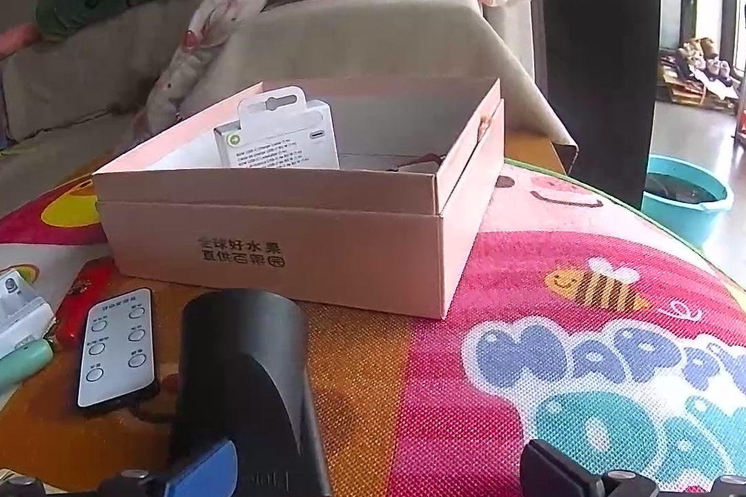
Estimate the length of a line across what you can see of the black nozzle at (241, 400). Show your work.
True span: about 4.6 cm
Opposite edges: (175, 411), (310, 390)
Apparent span = sqrt((310 - 175)^2 + (411 - 390)^2) = 137 px
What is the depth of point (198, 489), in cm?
10.3
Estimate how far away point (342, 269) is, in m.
0.225
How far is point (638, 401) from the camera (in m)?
0.175
